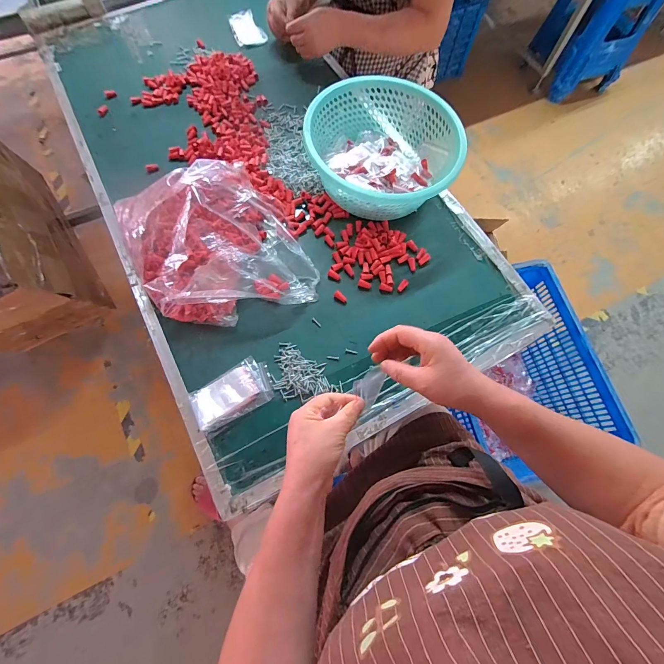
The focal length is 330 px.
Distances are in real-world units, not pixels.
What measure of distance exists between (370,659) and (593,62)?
2486mm

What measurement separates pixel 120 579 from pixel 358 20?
1.667 metres

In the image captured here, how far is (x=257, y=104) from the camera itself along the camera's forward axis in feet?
2.405

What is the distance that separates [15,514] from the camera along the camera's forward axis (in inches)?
45.17

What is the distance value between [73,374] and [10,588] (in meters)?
0.730

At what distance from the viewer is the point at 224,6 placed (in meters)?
0.857

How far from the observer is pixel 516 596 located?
0.192 metres

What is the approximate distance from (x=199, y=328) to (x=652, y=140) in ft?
8.169

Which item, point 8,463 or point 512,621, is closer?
point 512,621

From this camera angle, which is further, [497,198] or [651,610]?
[497,198]

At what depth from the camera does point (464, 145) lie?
1.834 ft

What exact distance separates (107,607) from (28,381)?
0.847 meters

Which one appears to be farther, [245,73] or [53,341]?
[53,341]

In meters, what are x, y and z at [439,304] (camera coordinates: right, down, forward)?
(0.183, -0.047, 0.567)

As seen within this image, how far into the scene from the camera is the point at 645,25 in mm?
1607

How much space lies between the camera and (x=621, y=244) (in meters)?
1.509

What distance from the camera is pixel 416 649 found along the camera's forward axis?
18.1 centimetres

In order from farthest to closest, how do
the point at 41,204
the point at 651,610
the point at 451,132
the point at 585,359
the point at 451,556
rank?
the point at 41,204 > the point at 585,359 > the point at 451,132 > the point at 451,556 > the point at 651,610

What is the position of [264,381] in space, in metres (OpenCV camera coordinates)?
(-0.105, 0.078, 0.517)

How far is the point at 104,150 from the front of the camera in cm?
69.5

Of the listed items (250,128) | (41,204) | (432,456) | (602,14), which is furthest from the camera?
(602,14)

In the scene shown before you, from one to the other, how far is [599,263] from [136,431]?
6.615 ft

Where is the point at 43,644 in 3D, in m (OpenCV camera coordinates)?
(-0.862, 0.934, 0.994)
